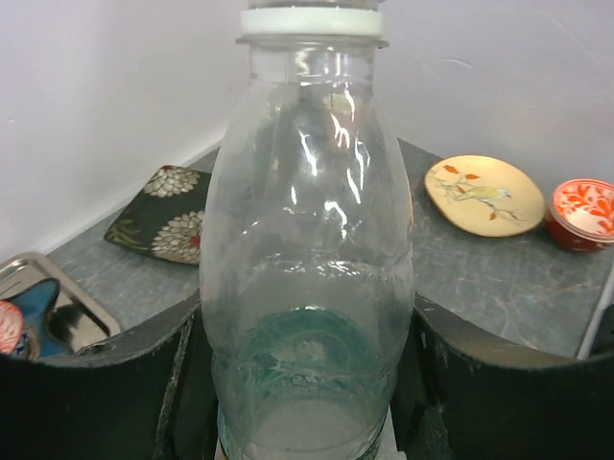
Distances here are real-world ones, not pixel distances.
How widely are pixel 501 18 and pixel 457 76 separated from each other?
116 millimetres

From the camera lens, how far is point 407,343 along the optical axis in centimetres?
10.2

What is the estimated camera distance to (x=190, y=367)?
8.8cm

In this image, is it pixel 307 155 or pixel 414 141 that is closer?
pixel 307 155

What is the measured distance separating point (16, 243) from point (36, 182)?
106 mm

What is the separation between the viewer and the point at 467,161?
717 millimetres

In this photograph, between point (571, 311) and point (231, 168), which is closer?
point (231, 168)

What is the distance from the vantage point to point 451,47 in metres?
0.667

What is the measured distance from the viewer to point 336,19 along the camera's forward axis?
2.79 inches

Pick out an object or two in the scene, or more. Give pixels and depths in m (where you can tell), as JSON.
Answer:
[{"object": "white cap", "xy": [312, 21], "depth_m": 0.071}, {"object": "dark floral dish", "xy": [158, 226], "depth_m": 0.626}, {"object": "red bowl", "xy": [581, 211], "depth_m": 0.601}, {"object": "yellow plate", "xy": [484, 194], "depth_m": 0.675}, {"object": "clear empty plastic bottle", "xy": [307, 287]}]

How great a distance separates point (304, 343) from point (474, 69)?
28.52 inches

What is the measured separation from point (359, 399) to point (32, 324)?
557mm

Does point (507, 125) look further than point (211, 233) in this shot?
Yes

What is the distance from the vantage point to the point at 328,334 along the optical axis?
78mm

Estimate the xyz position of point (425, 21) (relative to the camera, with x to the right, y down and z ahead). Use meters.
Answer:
(0.202, -0.377, 0.668)

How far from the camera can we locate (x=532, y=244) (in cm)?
61.1

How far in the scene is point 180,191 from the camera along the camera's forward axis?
0.677 meters

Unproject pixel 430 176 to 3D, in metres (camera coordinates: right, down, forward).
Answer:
(0.215, -0.100, 0.687)
